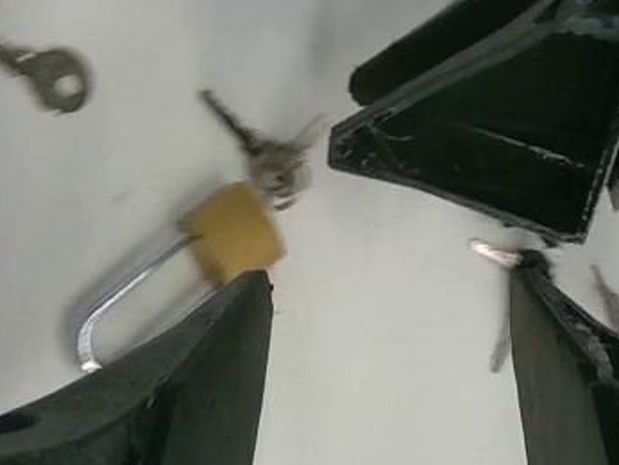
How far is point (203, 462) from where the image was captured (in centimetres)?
10.1

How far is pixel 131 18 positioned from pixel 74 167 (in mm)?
51

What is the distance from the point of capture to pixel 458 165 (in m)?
0.197

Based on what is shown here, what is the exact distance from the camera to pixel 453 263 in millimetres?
326

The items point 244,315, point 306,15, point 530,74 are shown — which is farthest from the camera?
point 306,15

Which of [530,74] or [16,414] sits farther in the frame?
[530,74]

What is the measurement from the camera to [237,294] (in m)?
0.128

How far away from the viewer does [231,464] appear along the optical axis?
117 millimetres

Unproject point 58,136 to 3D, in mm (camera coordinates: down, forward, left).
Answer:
(-27, 205, 70)

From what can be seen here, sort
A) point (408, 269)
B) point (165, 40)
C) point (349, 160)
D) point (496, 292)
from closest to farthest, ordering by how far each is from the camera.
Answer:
point (349, 160) → point (165, 40) → point (408, 269) → point (496, 292)

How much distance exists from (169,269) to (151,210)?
1.9 cm

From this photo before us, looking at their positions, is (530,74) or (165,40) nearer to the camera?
(530,74)

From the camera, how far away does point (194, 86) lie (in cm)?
23.6

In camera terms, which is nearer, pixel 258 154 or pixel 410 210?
pixel 258 154

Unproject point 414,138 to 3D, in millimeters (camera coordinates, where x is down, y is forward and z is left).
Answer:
(-27, 198, -30)

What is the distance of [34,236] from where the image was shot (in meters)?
0.199

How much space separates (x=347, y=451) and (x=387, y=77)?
14.2cm

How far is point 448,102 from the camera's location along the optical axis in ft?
0.619

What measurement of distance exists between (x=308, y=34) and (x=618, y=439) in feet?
0.740

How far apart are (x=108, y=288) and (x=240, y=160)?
6.4 centimetres

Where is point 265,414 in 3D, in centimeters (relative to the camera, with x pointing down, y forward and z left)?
(6.2, 24.8, 1.4)

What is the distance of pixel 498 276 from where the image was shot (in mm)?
352

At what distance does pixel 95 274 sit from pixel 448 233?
17.1 cm
